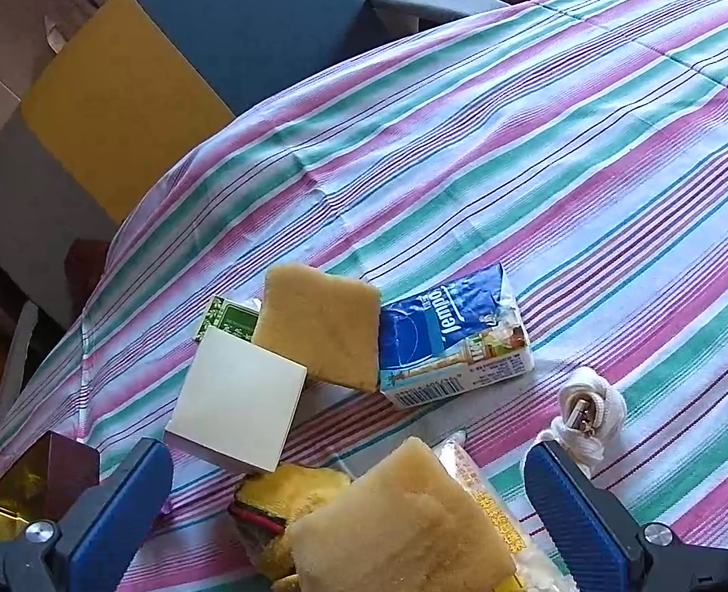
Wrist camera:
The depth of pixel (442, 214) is 28 cm.
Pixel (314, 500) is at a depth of 17 cm.
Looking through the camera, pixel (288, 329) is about 21 cm away.
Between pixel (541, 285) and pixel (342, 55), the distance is 77 cm.
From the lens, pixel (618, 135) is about 24 cm away.
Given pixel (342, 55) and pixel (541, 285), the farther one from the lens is pixel (342, 55).
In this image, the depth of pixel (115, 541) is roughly 7 cm.
